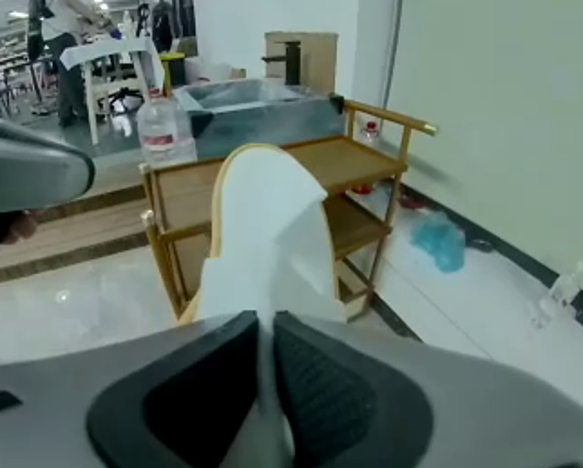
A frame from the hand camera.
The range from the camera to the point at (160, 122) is 142.0 cm.
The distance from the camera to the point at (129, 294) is 116.2 cm.
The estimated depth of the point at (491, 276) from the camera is 79.5 cm.
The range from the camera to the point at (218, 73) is 166.0 cm.
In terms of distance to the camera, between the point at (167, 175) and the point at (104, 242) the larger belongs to the point at (104, 242).
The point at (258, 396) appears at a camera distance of 11.9 cm.
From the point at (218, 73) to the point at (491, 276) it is 194.7 cm.
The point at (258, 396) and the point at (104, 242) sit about 149.1 cm from each other.
